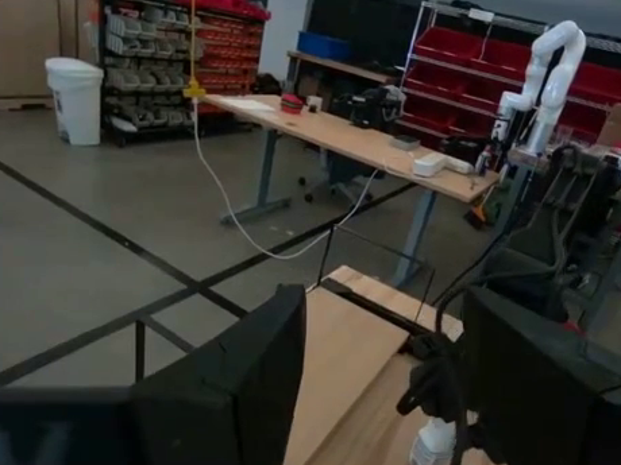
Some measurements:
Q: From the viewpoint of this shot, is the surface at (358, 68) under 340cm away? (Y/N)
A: N.
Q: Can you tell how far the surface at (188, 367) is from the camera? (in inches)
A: The depth is 2.6in.
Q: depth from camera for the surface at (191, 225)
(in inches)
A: Looks like 115.9in.
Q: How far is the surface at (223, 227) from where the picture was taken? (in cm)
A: It's 301.3cm away.
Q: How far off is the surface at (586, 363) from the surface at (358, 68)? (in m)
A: roughly 5.253m
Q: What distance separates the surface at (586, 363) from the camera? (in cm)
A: 6.3cm.
